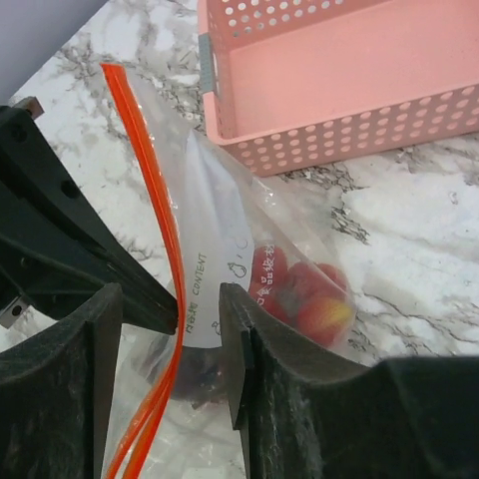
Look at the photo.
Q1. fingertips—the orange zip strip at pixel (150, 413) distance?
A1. 0.070m

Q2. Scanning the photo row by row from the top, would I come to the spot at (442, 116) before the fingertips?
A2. yes

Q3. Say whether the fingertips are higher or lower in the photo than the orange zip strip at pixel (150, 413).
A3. higher

